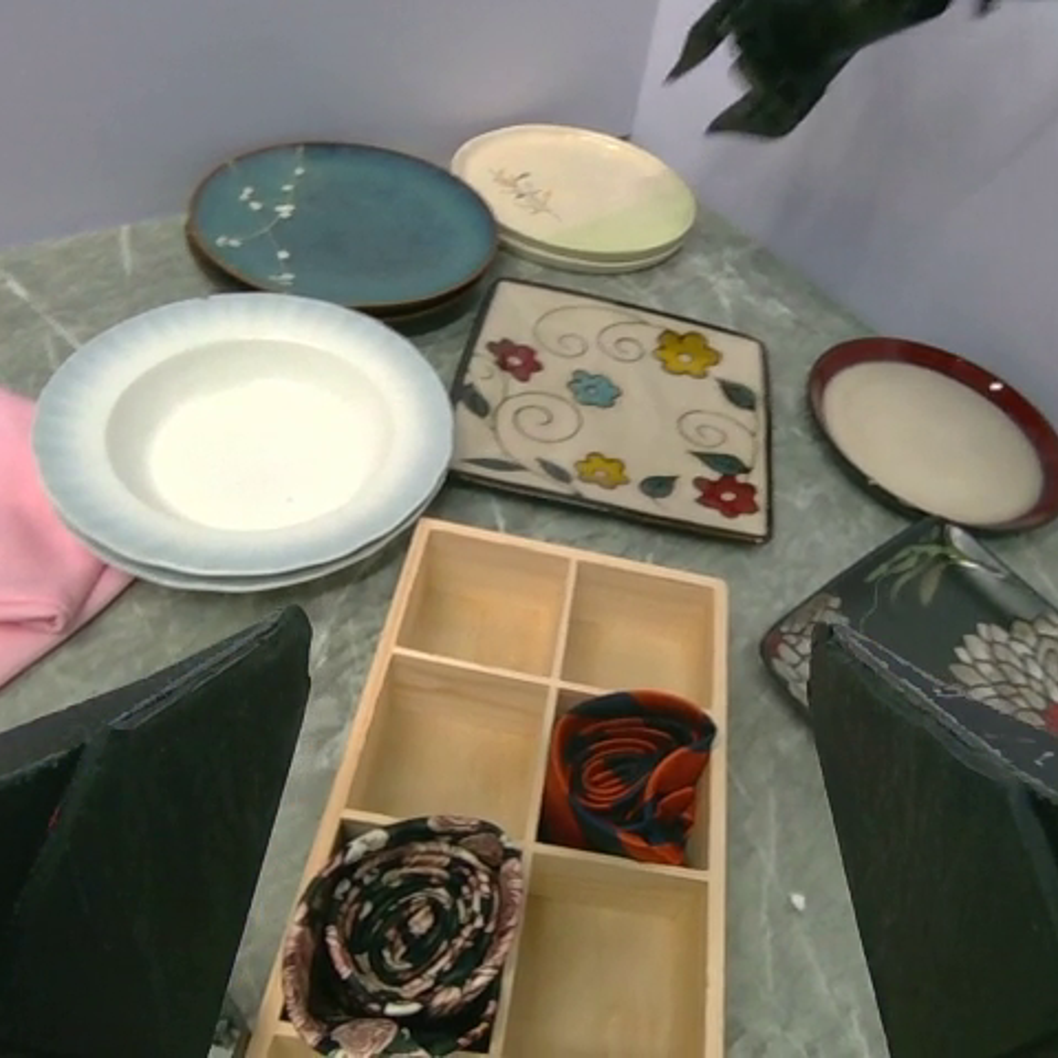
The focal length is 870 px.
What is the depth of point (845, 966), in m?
0.39
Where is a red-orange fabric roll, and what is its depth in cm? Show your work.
Pixel: (629, 772)
Opposite edges: (610, 853), (642, 691)
Apparent size = sqrt((642 - 610)**2 + (853 - 691)**2) = 165 px
True size ~ 6.8 cm
Distance from the camera = focal length * true size / apparent size = 870 * 6.8 / 165 = 35.9 cm
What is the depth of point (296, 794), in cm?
38.4
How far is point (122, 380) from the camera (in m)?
0.46
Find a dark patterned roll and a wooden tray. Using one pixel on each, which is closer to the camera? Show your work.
Dark patterned roll: at (402, 964), depth ~ 31.2 cm
Wooden tray: at (560, 556), depth ~ 43.6 cm
Compare the depths: 31.2 < 43.6
Closer: dark patterned roll
